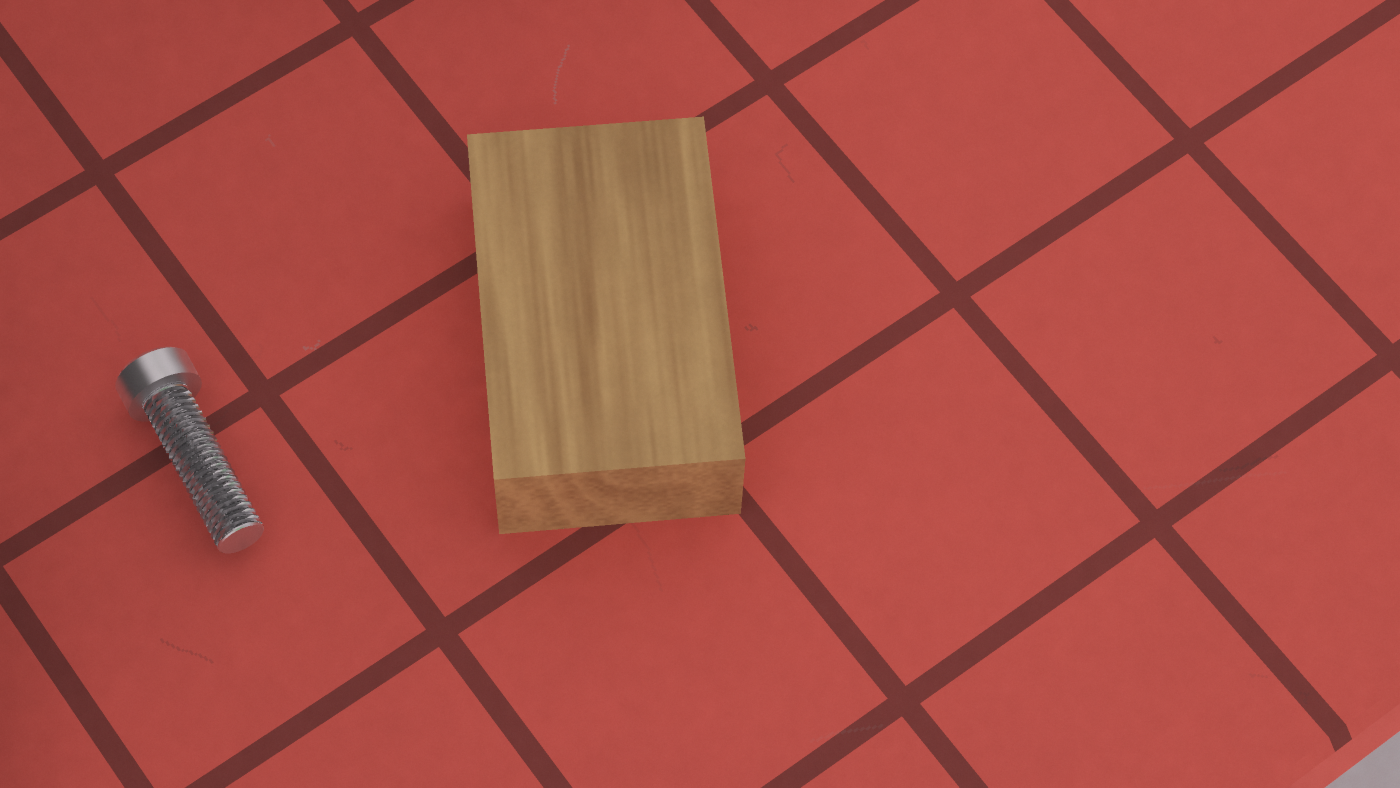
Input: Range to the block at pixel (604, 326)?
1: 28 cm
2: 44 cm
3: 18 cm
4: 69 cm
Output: 2: 44 cm
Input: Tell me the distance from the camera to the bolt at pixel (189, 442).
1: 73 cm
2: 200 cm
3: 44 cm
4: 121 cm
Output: 3: 44 cm
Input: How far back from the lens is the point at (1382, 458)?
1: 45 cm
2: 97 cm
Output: 1: 45 cm
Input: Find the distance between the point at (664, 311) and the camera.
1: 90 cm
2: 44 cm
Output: 2: 44 cm
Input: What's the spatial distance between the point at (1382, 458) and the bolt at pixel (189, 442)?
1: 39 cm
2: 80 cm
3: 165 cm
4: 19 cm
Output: 4: 19 cm
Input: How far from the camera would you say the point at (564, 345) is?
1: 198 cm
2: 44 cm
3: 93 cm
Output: 2: 44 cm
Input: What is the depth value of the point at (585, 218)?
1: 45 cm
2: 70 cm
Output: 1: 45 cm
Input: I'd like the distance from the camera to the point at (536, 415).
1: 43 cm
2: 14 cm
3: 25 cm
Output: 1: 43 cm
